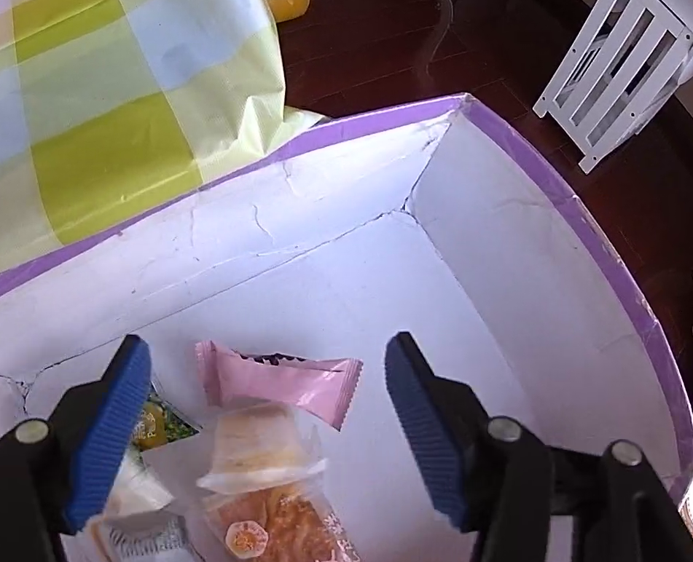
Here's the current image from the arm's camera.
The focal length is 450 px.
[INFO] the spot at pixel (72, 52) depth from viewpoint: 6 inches
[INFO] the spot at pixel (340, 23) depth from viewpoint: 41 inches
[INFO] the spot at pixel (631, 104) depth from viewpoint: 31 inches
